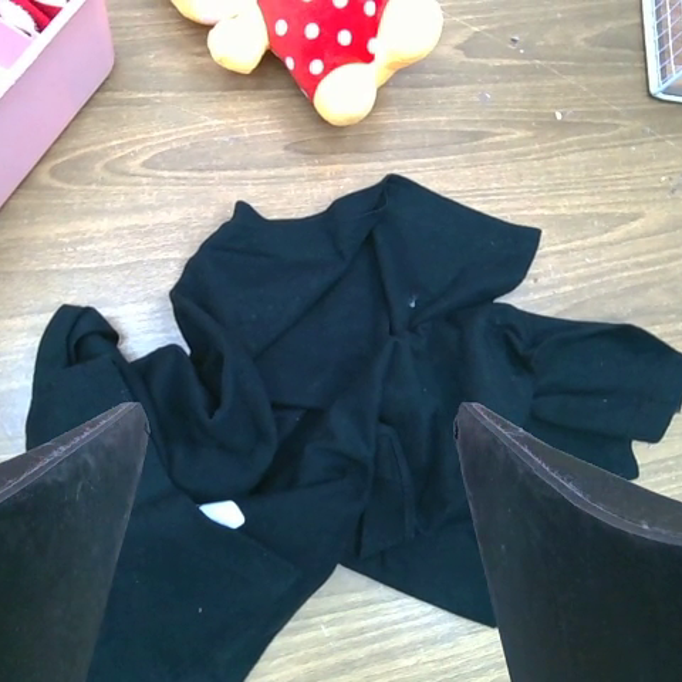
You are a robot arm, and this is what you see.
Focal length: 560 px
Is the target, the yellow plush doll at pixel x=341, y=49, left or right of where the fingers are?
Right.

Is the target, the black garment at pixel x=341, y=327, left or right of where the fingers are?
Right.

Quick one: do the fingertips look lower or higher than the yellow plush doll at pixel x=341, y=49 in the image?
Lower.

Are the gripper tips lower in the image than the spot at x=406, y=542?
No.

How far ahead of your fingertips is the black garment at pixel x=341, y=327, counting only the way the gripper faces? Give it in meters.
About 0.156 m.

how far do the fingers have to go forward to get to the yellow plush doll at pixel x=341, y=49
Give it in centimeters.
About 27.4 cm.

